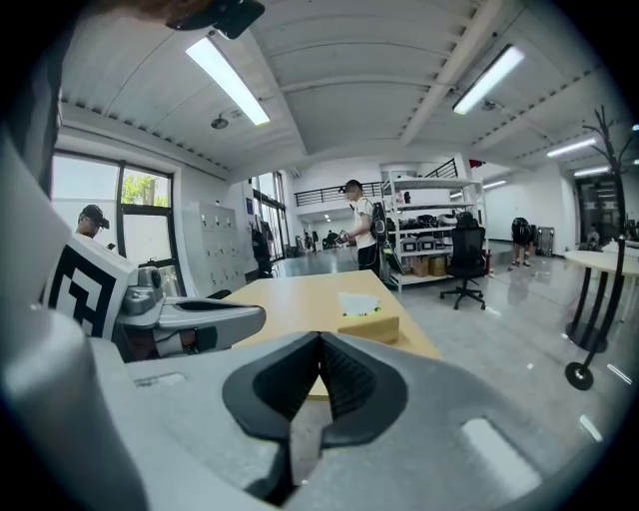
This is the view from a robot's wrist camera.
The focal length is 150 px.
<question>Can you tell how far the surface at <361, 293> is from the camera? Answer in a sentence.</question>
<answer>The surface at <361, 293> sits about 0.73 m away.</answer>
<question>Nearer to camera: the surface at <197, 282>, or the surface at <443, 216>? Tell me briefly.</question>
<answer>The surface at <197, 282>, I think.</answer>
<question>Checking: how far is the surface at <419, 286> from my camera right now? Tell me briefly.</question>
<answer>Roughly 2.27 m from the viewpoint.</answer>
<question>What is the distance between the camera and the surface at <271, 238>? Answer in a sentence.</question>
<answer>That's 3.58 m.</answer>
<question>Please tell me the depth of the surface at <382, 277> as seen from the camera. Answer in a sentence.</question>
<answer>It's about 2.75 m away.</answer>
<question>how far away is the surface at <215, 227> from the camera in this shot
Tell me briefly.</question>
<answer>2.02 m from the camera.</answer>
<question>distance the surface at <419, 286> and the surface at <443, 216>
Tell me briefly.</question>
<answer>Estimated: 1.33 m.</answer>
